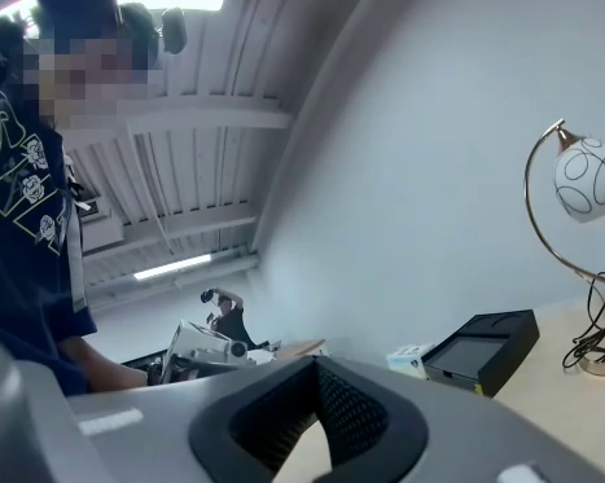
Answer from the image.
Input: What is the distance between the surface at (157, 334) and the surface at (218, 207), measured point to point (cm)? Leave out the unit.
Output: 324
Input: How distant is the surface at (316, 373) from the surface at (267, 328) (cm)? Leave out the unit.
Output: 484
Input: Give me the range from the camera to the surface at (267, 328). (in cm) Leave out the unit.
Output: 441
Input: Which would the camera see as farther away: the surface at (218, 207) or the surface at (257, 391)?
Output: surface at (218, 207)
Input: Hey, which is nearer the camera, the surface at (157, 334) or the surface at (229, 181)?
Output: surface at (229, 181)
Input: Okay, the surface at (316, 373) versus the surface at (397, 386): which one's closer to the camera?
Output: surface at (397, 386)
Input: Measure the straight-line distance from the surface at (257, 391) to the surface at (229, 181). (in cm) Leave out the unit.
Output: 332
